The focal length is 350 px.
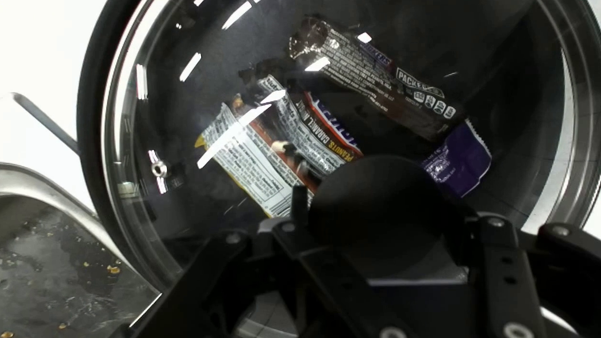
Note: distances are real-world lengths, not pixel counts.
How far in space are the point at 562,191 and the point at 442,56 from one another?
11.6 cm

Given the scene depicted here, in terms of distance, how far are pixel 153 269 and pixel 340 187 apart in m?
0.14

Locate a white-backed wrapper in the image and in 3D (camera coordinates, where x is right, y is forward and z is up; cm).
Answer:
(264, 170), at (-2.4, 23.4, -0.1)

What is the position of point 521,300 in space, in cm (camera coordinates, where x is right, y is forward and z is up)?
(4.9, 7.7, -2.9)

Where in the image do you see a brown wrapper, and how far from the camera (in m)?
(374,78), 0.217 m

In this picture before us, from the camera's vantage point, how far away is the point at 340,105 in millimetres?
248

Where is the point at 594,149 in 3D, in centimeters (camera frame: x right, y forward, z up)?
(17.3, 20.3, 1.1)

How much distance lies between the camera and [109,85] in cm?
18.0

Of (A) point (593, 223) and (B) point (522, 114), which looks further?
(A) point (593, 223)

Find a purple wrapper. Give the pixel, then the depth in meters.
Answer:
[462, 158], 0.247 meters

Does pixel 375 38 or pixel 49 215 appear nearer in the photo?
pixel 375 38

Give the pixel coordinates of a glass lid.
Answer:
(264, 50)

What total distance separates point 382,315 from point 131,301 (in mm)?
467

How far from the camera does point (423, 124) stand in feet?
0.77

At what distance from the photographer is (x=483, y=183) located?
262 mm

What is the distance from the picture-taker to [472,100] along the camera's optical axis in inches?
9.87

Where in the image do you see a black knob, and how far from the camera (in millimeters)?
(378,208), 144 millimeters

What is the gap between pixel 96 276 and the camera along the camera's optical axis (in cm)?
43.5

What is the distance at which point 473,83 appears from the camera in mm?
247

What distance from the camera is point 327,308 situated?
0.08m

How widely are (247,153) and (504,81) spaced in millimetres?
179

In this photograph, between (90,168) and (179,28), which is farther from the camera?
(179,28)
